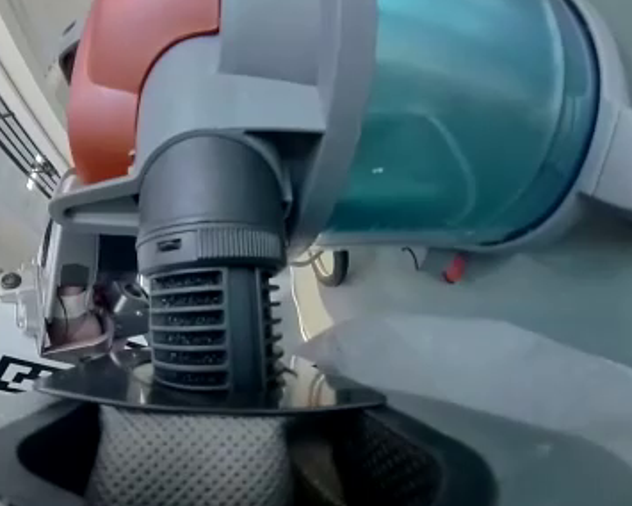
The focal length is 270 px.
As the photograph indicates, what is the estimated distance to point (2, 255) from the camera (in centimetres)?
357.5

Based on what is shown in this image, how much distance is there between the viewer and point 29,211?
376.2 cm

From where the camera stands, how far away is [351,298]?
77.2 cm

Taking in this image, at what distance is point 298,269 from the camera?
3.824ft

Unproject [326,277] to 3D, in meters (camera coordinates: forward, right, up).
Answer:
(0.838, 0.033, -0.072)

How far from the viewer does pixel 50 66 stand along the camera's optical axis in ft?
6.140

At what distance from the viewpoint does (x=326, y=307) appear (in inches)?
36.20

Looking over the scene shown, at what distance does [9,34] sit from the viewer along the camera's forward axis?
1.022m

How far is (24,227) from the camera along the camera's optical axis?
3.606 m

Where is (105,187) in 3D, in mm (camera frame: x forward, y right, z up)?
(101, -98, 32)

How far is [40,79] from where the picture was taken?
5.393ft
